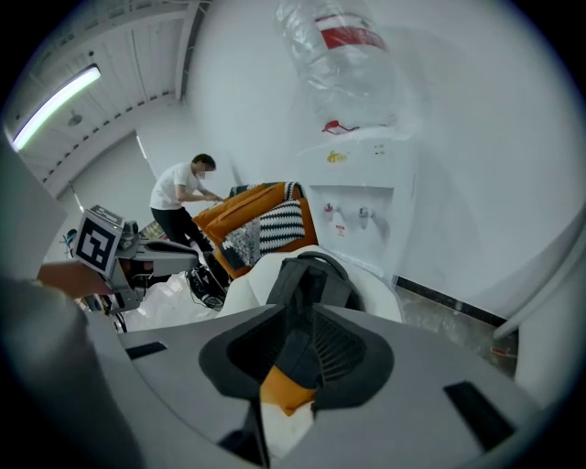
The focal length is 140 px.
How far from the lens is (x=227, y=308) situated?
0.60 meters

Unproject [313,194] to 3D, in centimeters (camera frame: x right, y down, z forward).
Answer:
(5.1, -12.7, 41.6)

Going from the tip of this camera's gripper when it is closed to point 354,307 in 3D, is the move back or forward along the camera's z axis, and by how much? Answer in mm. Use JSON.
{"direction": "forward", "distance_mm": 172}

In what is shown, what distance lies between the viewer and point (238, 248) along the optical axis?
2.141 feet

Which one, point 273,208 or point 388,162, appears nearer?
point 388,162

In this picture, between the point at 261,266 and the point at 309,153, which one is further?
the point at 261,266

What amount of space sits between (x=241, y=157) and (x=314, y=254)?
52.88 inches

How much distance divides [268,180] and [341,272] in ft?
3.46

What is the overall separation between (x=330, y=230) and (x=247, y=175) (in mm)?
1236

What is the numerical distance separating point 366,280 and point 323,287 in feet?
0.38

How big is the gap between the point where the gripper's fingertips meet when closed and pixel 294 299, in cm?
36.2

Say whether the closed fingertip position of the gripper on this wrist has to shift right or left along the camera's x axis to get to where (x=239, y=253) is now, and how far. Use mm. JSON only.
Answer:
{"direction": "left", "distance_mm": 282}

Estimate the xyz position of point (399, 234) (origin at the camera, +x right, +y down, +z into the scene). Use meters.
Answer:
(0.247, -0.001, 0.288)

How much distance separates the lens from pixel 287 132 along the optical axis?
2.309ft

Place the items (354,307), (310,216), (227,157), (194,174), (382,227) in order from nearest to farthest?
(354,307), (382,227), (310,216), (194,174), (227,157)

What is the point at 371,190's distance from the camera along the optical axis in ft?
0.92

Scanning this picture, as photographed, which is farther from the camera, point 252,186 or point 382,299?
point 252,186

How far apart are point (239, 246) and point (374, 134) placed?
26.43 inches

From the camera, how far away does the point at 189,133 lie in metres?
1.76

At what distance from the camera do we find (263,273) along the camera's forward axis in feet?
1.98

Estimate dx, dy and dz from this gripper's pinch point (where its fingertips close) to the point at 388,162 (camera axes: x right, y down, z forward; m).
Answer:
(0.176, -0.188, 0.104)

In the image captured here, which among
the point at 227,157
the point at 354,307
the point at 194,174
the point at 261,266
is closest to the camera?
the point at 354,307

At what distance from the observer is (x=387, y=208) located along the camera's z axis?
0.907ft

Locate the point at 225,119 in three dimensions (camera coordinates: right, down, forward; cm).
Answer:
(-71.0, -115.1, 103.9)

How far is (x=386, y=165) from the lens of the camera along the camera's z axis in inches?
8.49

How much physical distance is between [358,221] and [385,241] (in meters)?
0.09

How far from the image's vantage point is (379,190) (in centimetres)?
26.3
